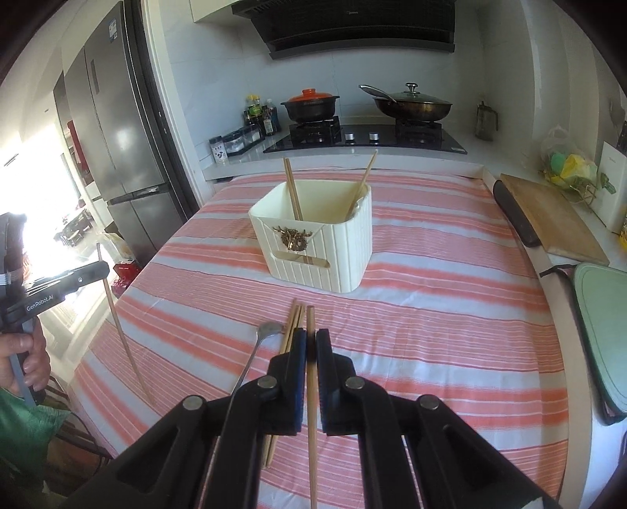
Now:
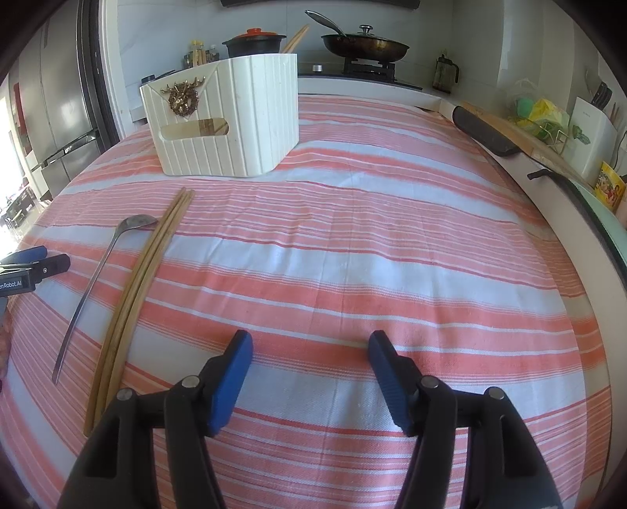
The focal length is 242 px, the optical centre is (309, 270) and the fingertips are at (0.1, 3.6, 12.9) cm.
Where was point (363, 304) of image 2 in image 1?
[407, 388]
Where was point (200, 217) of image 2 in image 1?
[315, 328]
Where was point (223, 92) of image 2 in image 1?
[326, 245]
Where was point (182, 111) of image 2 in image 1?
[293, 247]
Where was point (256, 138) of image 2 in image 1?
[348, 271]
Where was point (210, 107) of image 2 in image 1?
[316, 250]
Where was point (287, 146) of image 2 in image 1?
[366, 262]
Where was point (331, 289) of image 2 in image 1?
[392, 380]
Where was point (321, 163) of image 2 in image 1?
[389, 282]
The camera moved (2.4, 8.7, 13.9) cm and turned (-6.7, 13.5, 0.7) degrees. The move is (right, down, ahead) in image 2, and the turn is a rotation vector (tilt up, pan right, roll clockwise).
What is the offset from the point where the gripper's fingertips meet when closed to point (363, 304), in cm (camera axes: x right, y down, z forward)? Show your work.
In image 1: (407, 388)
Lens distortion: too large to triangulate
Depth by eye ≈ 13.5 cm
Right of the camera = (x − centre x) × depth ÷ focal length = (363 − 309) × 13.5 ÷ 242 = 3.0 cm
Down from the camera = (y − centre y) × depth ÷ focal length = (304 − 270) × 13.5 ÷ 242 = 1.9 cm
From the fingertips = (right, down, depth) − fingertips = (3.0, 1.9, 13.5) − (0.1, 3.6, 12.9) = (2.9, -1.7, 0.6) cm
Between the fingers? maybe
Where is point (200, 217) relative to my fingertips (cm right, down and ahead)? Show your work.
In image 1: (315, 328)
Lens distortion: too large to triangulate
Depth by eye ≈ 18.8 cm
Right of the camera ≈ -9.3 cm
Down from the camera ≈ -4.6 cm
From the fingertips = (right, down, depth) − fingertips = (-9.3, -4.6, 18.8) − (0.1, 3.6, 12.9) = (-9.4, -8.2, 5.9) cm
Between the fingers? no
